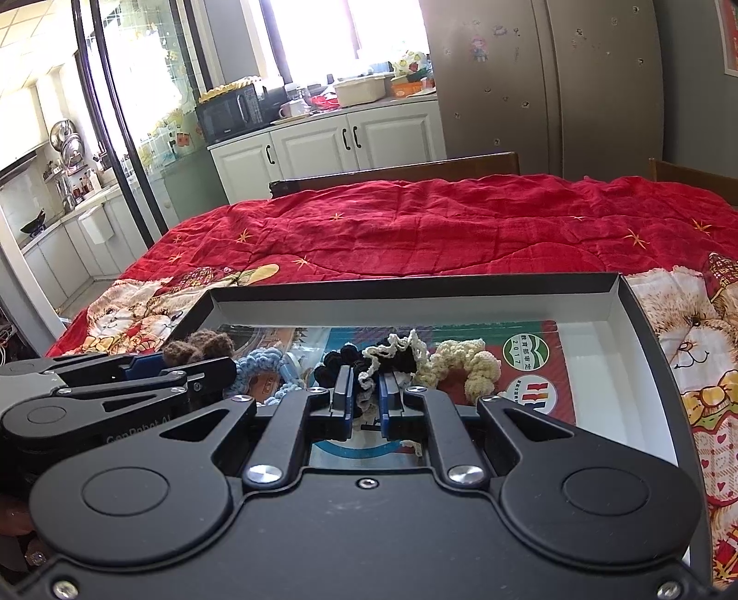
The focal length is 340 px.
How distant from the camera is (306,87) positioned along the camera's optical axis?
173.4cm

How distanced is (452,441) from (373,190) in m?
0.421

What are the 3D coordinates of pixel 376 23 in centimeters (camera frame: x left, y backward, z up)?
(-5.6, -155.1, 154.1)

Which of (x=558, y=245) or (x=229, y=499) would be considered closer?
(x=229, y=499)

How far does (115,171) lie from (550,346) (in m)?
1.925

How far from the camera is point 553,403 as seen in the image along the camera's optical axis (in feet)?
0.526

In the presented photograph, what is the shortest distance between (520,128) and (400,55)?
95.6cm

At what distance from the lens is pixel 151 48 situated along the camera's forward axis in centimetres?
140.8

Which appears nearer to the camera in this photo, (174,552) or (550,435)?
(174,552)

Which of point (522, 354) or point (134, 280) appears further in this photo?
point (134, 280)

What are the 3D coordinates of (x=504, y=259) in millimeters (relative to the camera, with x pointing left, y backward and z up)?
(-123, -288, 27)

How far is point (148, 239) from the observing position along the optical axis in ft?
5.209

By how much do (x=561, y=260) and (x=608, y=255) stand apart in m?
0.049

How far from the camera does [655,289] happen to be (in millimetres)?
202

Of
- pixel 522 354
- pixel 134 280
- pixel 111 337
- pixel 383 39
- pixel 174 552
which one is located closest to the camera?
pixel 174 552

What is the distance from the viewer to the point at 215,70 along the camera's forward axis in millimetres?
1796

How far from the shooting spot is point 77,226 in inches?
92.19

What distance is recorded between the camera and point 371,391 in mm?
128

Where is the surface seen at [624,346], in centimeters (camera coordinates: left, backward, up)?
(-15.7, -16.4, -3.5)

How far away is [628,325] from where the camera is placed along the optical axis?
16.3 centimetres

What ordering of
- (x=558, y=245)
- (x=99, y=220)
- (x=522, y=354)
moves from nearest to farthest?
1. (x=522, y=354)
2. (x=558, y=245)
3. (x=99, y=220)

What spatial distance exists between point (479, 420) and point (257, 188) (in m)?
2.038

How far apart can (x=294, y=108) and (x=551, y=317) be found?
184.4cm
